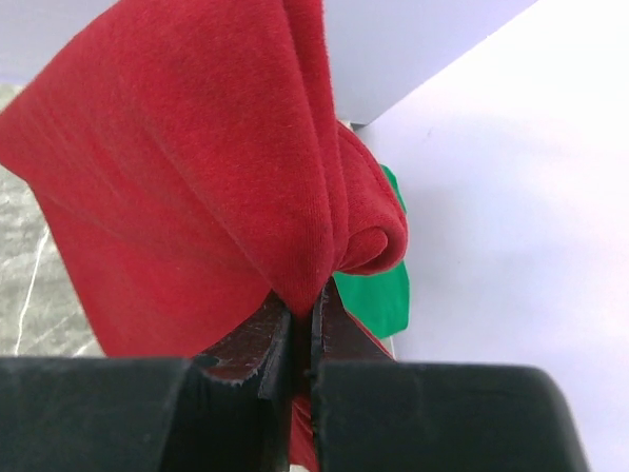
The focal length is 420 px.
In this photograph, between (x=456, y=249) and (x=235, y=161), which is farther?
(x=456, y=249)

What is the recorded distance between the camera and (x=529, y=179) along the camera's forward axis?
0.40 m

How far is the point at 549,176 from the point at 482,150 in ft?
0.26

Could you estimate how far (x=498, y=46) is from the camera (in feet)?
1.36

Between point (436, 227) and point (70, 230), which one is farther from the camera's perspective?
point (436, 227)

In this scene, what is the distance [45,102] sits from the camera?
169 millimetres

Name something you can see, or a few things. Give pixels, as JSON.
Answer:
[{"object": "bright red t-shirt", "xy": [187, 172]}]

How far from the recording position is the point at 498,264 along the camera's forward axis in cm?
42.9

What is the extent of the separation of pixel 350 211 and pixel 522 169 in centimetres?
33.0

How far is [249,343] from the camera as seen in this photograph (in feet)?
0.27

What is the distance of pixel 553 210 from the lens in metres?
0.38

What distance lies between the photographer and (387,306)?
433 mm

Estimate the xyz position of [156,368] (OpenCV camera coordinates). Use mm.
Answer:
(-13, 11, 33)

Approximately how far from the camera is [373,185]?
15.5 centimetres

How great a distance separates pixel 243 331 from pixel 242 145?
52 mm

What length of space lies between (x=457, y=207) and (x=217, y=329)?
14.58 inches

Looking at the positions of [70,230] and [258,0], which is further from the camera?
[70,230]

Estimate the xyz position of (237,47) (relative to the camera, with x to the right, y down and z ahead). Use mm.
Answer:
(-20, -50, 109)
